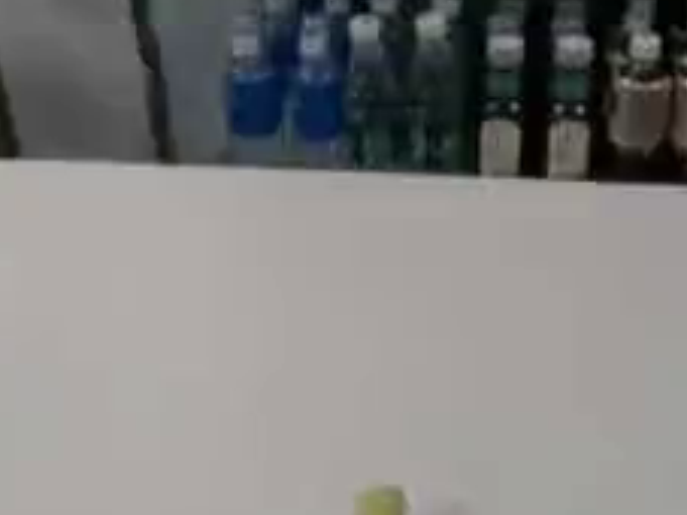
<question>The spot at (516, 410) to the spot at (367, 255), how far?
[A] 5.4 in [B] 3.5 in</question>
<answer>[B] 3.5 in</answer>
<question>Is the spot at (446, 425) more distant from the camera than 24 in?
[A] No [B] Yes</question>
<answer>[A] No</answer>
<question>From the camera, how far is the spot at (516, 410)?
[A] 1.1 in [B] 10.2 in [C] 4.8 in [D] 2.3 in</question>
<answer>[B] 10.2 in</answer>
